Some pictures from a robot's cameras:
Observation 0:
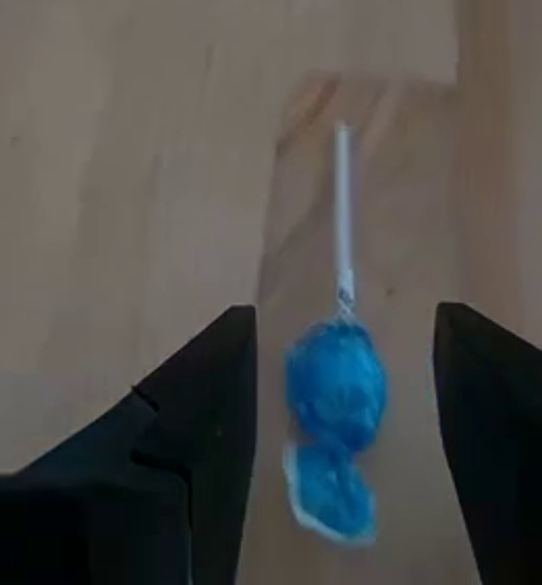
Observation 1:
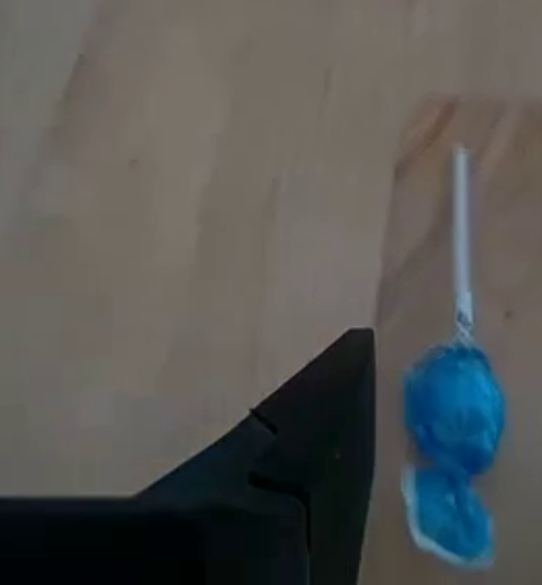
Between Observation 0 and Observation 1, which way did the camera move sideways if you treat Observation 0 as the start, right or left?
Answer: left
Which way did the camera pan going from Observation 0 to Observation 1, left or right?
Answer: left
